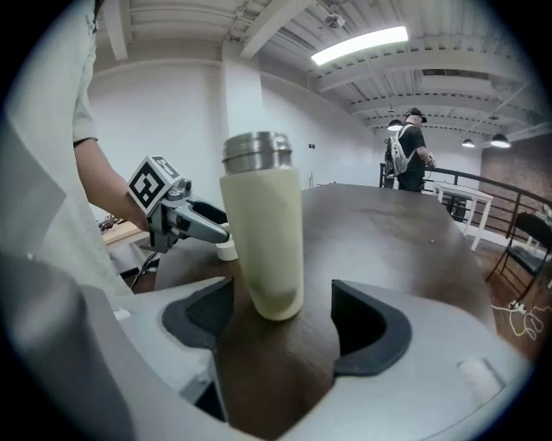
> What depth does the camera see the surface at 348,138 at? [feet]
10
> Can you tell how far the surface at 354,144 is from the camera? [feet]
10
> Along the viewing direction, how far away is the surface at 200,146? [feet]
4
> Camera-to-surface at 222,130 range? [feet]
4
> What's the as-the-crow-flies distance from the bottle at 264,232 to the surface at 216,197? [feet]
5
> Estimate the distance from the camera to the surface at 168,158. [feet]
3
